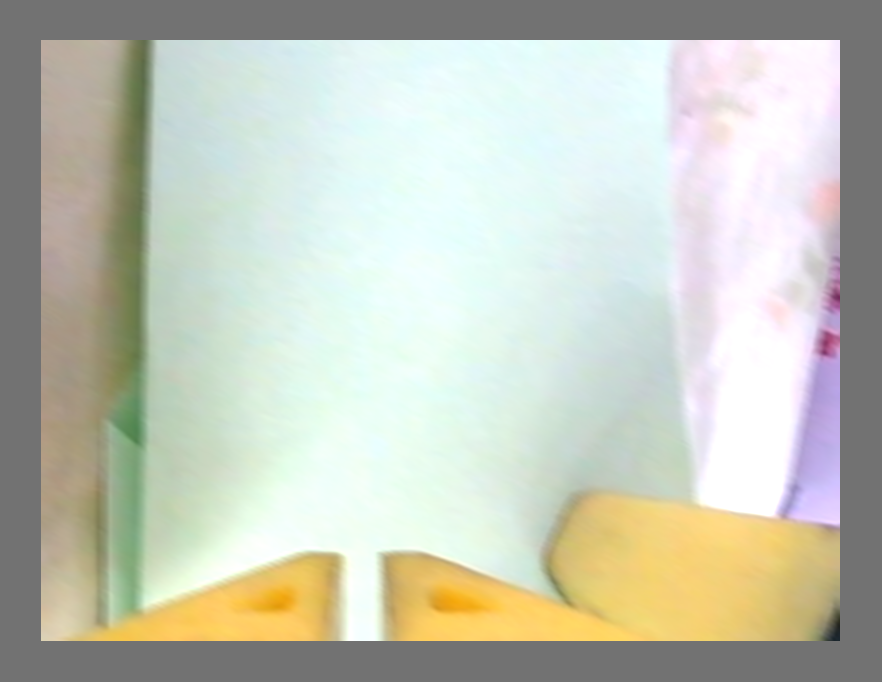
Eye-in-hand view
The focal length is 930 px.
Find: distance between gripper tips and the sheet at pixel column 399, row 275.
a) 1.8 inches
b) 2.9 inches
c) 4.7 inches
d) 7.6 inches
a
